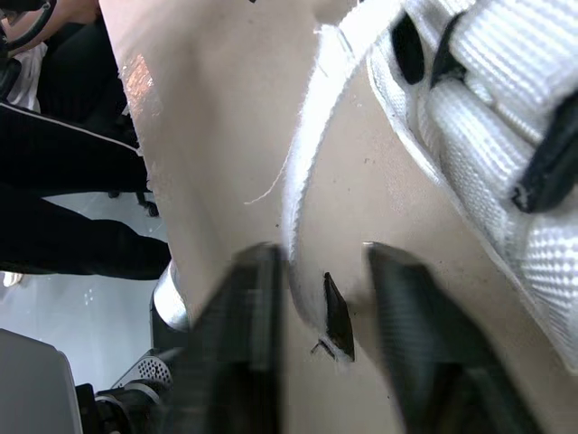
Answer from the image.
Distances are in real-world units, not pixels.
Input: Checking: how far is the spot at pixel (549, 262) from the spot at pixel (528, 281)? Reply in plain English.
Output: roughly 1.1 cm
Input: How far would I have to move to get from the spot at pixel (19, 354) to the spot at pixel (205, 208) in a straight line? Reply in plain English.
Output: Estimated: 13.2 cm.
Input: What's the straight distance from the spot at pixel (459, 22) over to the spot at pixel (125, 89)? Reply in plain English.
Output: The distance is about 27.3 cm.
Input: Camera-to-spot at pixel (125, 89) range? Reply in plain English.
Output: Roughly 27.7 cm from the viewpoint.
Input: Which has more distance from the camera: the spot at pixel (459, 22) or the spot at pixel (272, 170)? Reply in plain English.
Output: The spot at pixel (272, 170), by depth.
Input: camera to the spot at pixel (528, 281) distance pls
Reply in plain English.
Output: I'd estimate 7.1 cm.
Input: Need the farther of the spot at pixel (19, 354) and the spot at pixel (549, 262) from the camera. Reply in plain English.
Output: It would be the spot at pixel (19, 354).
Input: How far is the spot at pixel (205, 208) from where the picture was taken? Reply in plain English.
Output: Around 18.8 cm.
